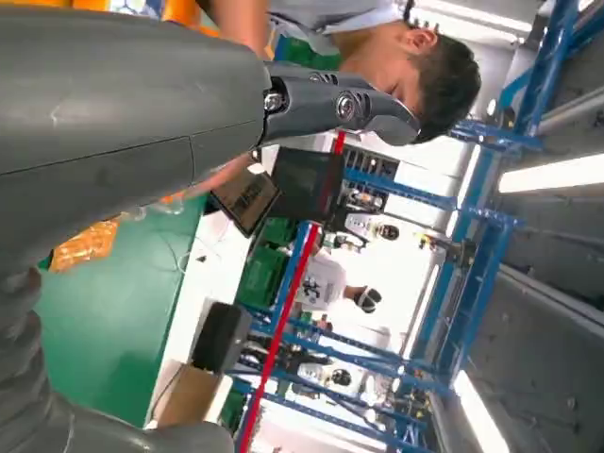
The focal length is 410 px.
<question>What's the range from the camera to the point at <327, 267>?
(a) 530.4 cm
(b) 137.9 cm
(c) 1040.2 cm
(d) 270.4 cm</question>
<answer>(d) 270.4 cm</answer>
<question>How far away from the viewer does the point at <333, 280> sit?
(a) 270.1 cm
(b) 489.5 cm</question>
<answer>(a) 270.1 cm</answer>
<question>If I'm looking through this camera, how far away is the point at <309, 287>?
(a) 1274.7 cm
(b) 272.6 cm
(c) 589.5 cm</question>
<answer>(b) 272.6 cm</answer>
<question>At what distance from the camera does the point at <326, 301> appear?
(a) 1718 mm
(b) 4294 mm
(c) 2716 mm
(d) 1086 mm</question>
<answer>(c) 2716 mm</answer>
